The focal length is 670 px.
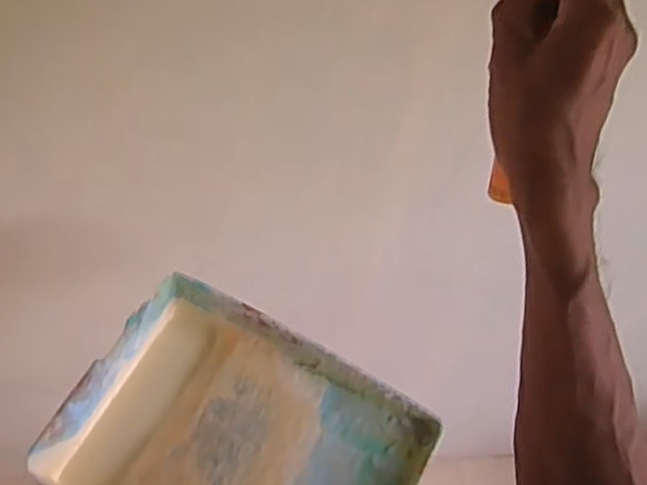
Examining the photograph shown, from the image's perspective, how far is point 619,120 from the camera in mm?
2049

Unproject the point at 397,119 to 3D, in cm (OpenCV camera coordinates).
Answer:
(8.3, -14.1, 80.0)

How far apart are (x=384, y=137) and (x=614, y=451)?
506 millimetres

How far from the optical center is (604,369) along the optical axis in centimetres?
38.8

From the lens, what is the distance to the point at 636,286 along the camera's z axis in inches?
85.22

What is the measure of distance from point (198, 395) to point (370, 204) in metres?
0.344

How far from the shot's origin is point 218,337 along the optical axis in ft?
2.650

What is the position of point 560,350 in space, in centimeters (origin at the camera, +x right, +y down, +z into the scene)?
(13.0, 6.0, 38.8)

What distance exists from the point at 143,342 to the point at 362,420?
268mm

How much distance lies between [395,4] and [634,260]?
1.709 meters

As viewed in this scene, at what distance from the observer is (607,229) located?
2.173m

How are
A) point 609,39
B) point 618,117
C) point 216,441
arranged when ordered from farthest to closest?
point 618,117 → point 216,441 → point 609,39

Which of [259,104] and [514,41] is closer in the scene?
[514,41]

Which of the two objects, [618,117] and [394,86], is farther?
[618,117]

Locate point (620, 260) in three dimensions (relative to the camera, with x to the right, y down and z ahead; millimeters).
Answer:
(893, 60, 2173)

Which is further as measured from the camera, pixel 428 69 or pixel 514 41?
pixel 428 69

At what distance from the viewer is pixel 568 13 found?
0.369 metres

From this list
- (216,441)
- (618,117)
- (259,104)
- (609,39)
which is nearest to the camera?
(609,39)

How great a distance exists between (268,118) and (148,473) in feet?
1.446

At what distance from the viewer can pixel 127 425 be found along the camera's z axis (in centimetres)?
75.4

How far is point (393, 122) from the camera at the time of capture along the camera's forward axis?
80.4 centimetres

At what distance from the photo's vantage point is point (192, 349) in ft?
2.628

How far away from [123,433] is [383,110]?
0.483 m
